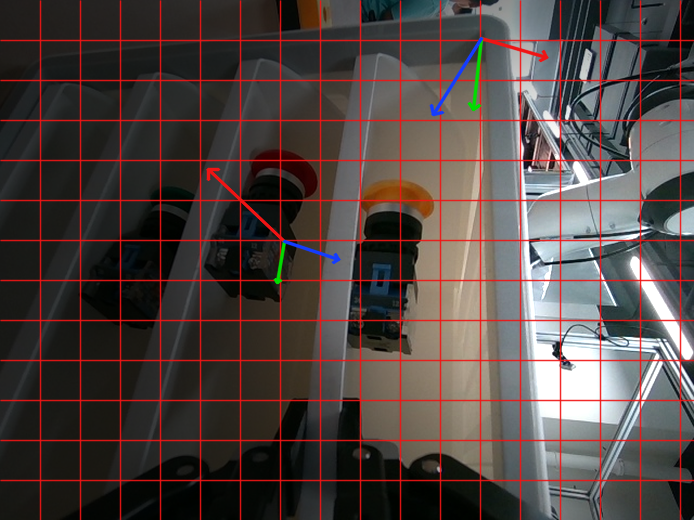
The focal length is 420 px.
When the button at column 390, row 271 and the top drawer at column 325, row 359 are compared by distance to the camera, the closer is the top drawer.
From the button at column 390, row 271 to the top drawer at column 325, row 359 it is 48 millimeters.
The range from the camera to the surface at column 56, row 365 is 189 millimeters.
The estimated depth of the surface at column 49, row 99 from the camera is 255 millimeters.
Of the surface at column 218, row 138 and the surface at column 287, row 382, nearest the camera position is the surface at column 218, row 138.
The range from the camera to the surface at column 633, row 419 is 1816 millimeters.
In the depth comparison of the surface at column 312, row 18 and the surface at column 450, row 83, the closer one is the surface at column 450, row 83.
